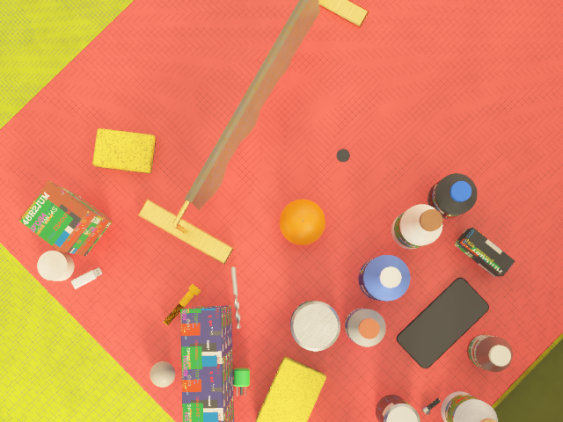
Q1. How far is the ball near 162,374 from me, looking through this camera (feet)? Just the number.
A1. 5.0

Q2. Where along the depth axis is the bottle near 365,327, counting from the camera (feet)? Just the number.
A2. 4.8

Q3. The spot at 25,284 and the spot at 109,178: which of them is farther from the lens?
A3. spot at 25,284

Q4. What is the direct line distance between the spot at 323,13 and the bottle near 365,327 (feet)? Just the number.
A4. 1.7

Q5. Please tell me the depth of the bolt near 182,303 as seen from the camera. Answer in feet. Just the number.
A5. 5.2

Q6. What's the camera's distance to the cylinder near 55,265 (feet)? Just the number.
A6. 5.0

Q7. Could you tell me how far apart the ball near 162,374 and the cylinder near 55,265 really are (feet)? Just the number.
A7. 0.8

Q8. how far is the spot at 434,192 from the bolt near 182,303 in real life
Answer in feet. Just the number.
A8. 1.4

